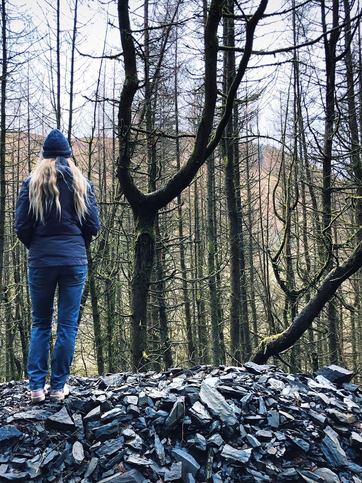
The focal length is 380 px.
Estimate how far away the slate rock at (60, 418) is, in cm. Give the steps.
Endpoints: (45, 421), (74, 422)
Real size ≈ 24.0 cm
Size in pixels = √((74 − 45)² + (422 − 421)²) = 29 px
Depth = focal length × real size / size in pixels = 380 × 24.0 / 29 = 314.5 cm
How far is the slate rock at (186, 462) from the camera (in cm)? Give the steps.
Endpoints: (173, 447), (197, 472)
Real size ≈ 26.3 cm
Size in pixels = √((197 − 173)² + (472 − 447)²) = 35 px
Depth = focal length × real size / size in pixels = 380 × 26.3 / 35 = 285.5 cm
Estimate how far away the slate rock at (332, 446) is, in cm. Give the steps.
Endpoints: (327, 426), (343, 467)
Real size ≈ 36.4 cm
Size in pixels = √((343 − 327)² + (467 − 426)²) = 44 px
Depth = focal length × real size / size in pixels = 380 × 36.4 / 44 = 314.4 cm
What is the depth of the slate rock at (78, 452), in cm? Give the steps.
Endpoints: (76, 441), (79, 464)
Real size ≈ 18.0 cm
Size in pixels = √((79 − 76)² + (464 − 441)²) = 23 px
Depth = focal length × real size / size in pixels = 380 × 18.0 / 23 = 297.4 cm
